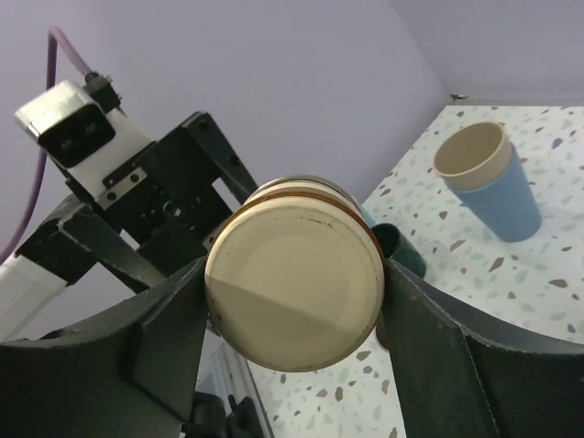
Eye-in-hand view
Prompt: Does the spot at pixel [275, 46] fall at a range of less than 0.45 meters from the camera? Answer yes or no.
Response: No

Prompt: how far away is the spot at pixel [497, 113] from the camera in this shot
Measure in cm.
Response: 66.2 centimeters

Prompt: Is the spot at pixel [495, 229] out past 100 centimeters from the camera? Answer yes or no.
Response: No

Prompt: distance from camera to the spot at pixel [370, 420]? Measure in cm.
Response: 47.5 centimeters

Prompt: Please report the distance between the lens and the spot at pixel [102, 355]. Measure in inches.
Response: 2.6 inches

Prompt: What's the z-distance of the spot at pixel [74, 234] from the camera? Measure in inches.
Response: 8.8 inches

